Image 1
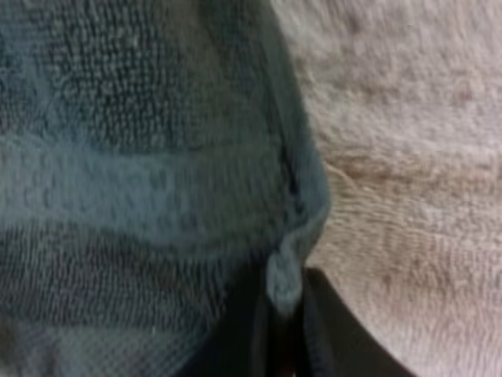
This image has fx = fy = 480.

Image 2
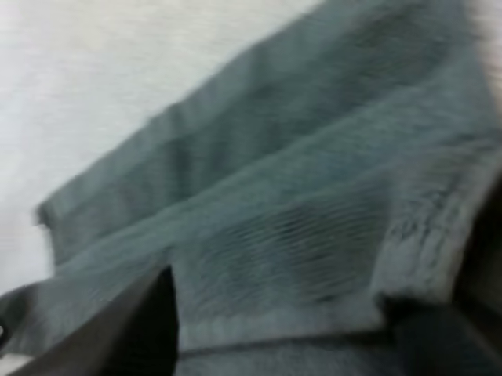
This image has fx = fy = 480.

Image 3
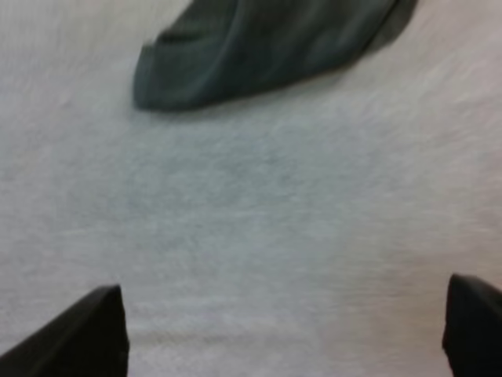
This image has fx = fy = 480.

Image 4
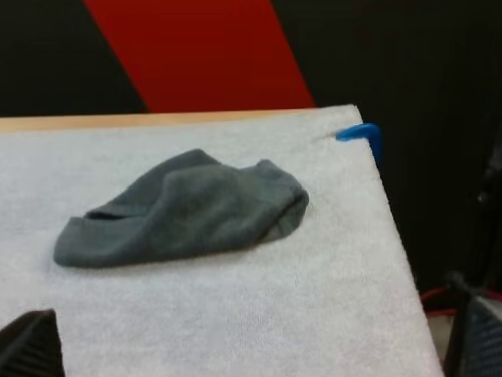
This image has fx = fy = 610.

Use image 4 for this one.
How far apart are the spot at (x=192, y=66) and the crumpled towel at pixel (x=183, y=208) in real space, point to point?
0.511 metres
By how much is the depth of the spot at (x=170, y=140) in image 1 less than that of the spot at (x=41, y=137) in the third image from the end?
0.176 metres
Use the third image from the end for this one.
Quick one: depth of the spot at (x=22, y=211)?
0.327 metres
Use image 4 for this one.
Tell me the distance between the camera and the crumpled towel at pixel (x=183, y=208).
0.574 metres
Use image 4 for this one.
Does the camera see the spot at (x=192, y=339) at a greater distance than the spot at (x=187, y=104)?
no
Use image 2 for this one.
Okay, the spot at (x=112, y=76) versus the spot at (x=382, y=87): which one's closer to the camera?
the spot at (x=382, y=87)
